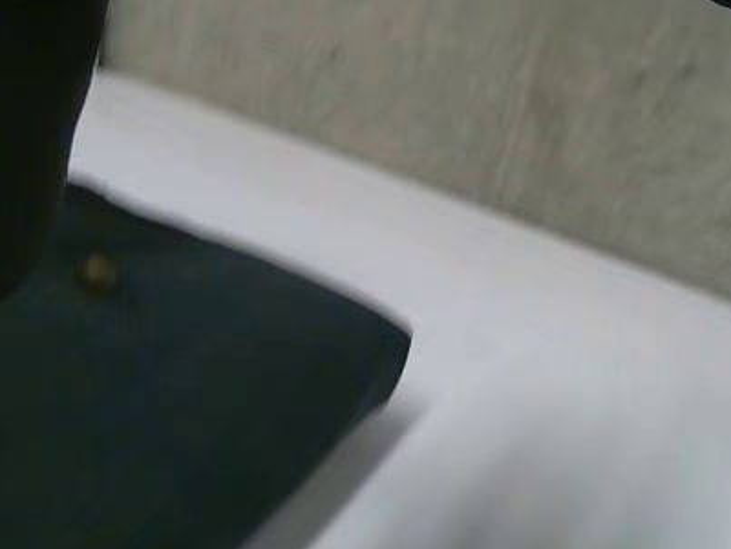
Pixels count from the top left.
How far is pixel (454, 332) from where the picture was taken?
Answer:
419 mm
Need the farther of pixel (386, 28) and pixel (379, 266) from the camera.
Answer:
Pixel (386, 28)
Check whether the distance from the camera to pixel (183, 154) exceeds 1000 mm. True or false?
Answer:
False
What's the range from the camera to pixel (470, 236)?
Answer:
592 mm
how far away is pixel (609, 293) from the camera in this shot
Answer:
533 mm
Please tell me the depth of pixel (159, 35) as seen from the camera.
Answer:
876 mm
